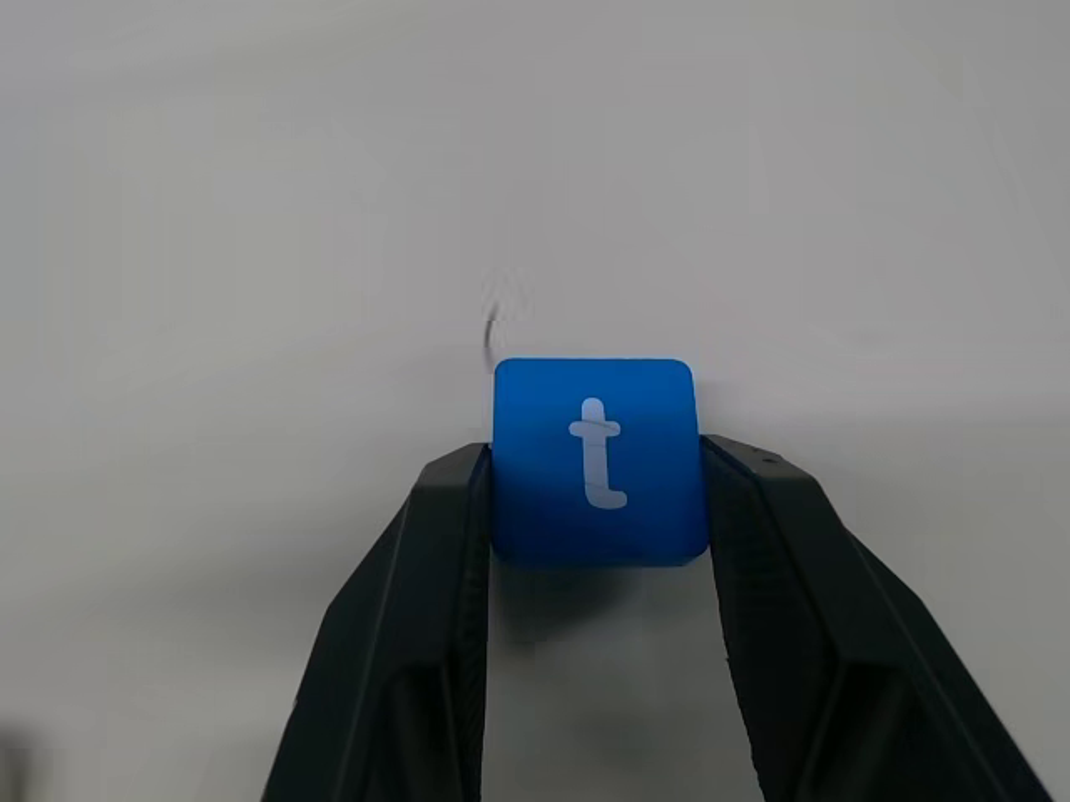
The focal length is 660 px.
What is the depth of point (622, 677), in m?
0.102
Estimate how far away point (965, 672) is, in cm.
6.1
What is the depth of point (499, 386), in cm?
9.8
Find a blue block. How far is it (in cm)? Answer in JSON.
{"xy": [596, 463], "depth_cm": 9.4}
